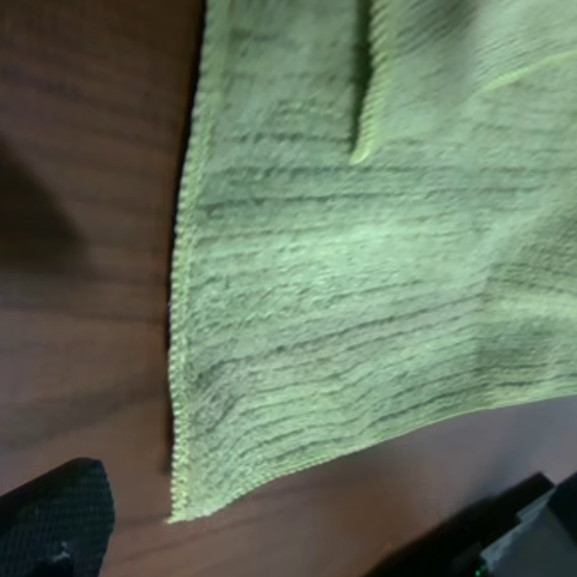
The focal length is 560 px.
Q1. What's the left-right and up-down distance between where the gripper is pointing and the green cloth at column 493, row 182?
a: right: 45 millimeters / down: 20 millimeters
b: left: 45 millimeters / up: 20 millimeters
c: right: 45 millimeters / up: 20 millimeters
d: left: 45 millimeters / down: 20 millimeters
A1. c

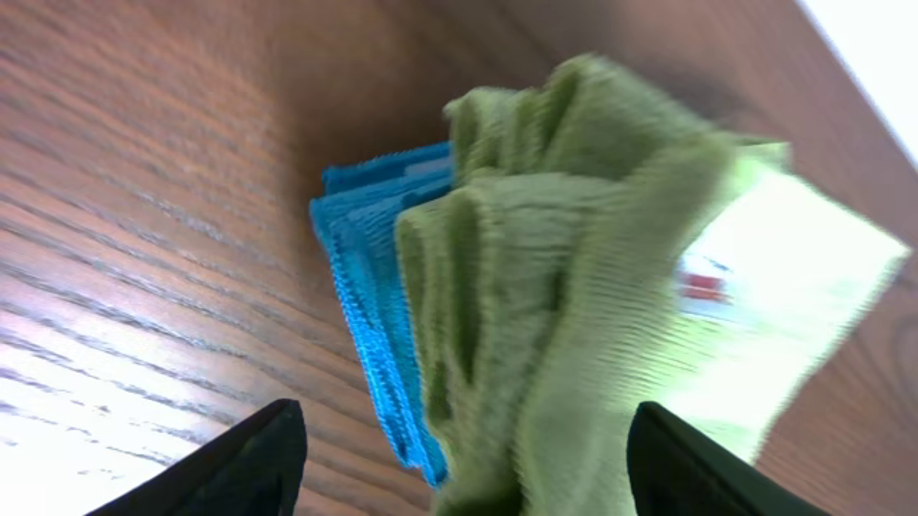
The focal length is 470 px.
Q2. What's the left-right and up-down distance between where the gripper is pointing and the green cloth at column 600, row 178?
a: left: 36 millimeters / down: 38 millimeters
b: left: 36 millimeters / up: 38 millimeters
c: right: 36 millimeters / up: 38 millimeters
d: right: 36 millimeters / down: 38 millimeters
A2. c

